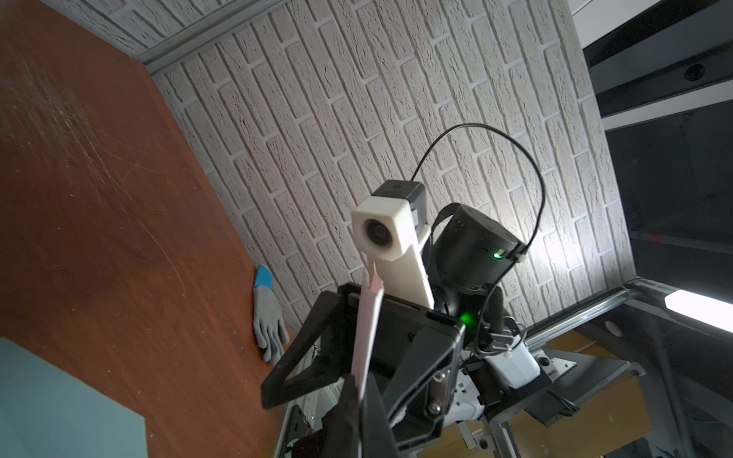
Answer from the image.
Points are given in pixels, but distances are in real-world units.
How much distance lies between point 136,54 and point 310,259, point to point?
57 centimetres
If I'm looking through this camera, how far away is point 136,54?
56 centimetres
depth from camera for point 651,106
147 centimetres
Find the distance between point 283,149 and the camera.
64 centimetres
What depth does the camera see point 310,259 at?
70 centimetres
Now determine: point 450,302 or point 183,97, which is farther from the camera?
Point 183,97
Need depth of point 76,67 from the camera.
38 centimetres
